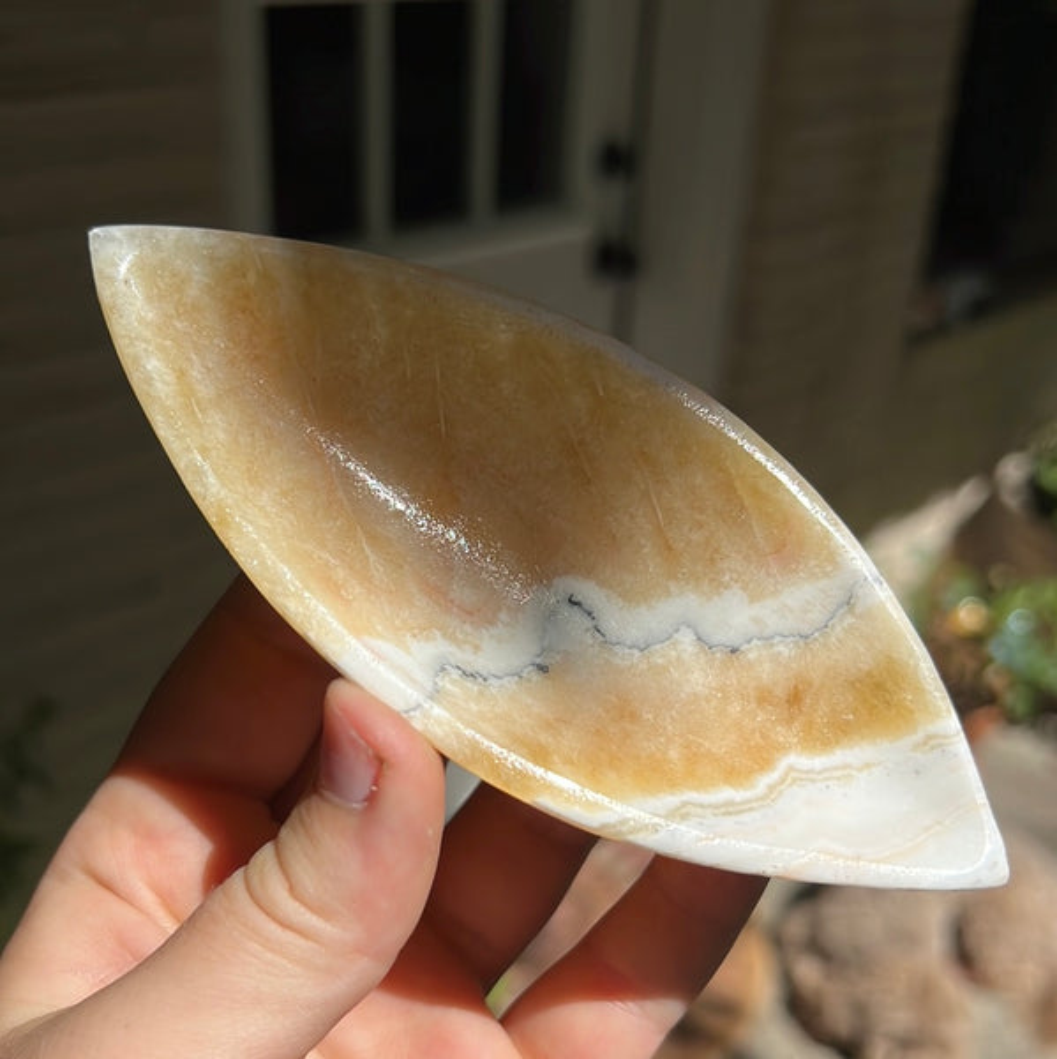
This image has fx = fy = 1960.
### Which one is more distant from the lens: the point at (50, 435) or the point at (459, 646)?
The point at (50, 435).

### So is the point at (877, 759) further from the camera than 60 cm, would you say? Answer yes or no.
No.

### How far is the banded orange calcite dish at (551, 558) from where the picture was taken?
29.0 cm.

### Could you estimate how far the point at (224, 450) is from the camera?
26.8 cm.

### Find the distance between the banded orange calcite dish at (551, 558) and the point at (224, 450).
5.2 cm.

